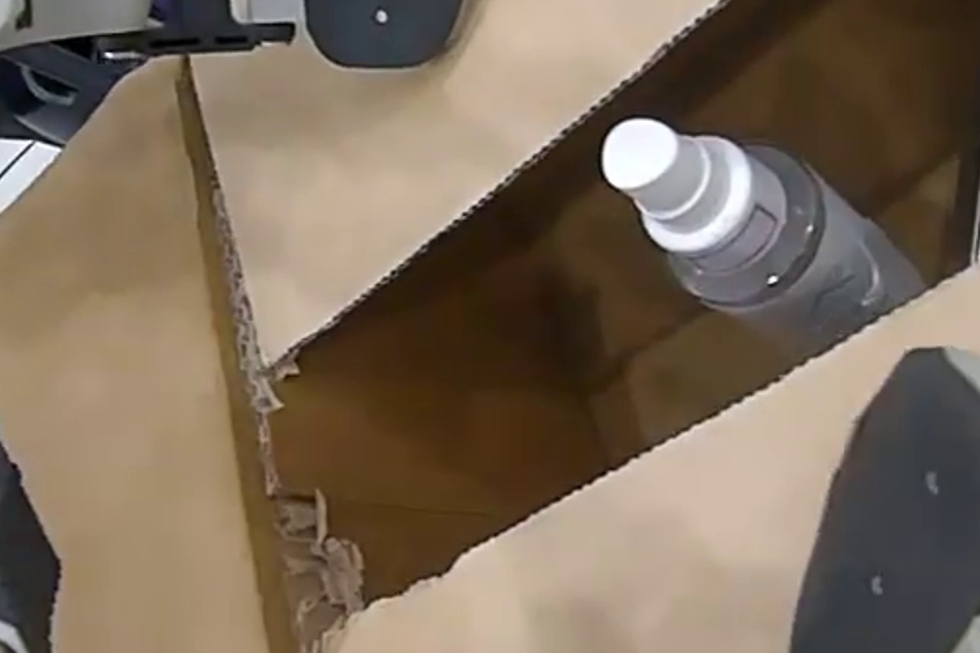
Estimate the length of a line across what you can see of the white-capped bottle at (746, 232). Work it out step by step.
Real size ≈ 4.0 cm
Edges: (690, 296), (807, 165)
Apparent size = sqrt((807 - 690)^2 + (296 - 165)^2) = 176 px
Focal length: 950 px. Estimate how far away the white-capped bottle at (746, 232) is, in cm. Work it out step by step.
Depth = focal length * real size / apparent size = 950 * 4.0 / 176 = 21.6 cm
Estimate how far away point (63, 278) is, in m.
0.28
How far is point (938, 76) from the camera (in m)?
0.28
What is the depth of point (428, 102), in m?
0.21
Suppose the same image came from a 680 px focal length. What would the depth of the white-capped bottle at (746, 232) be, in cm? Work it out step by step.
Depth = focal length * real size / apparent size = 680 * 4.0 / 176 = 15.5 cm
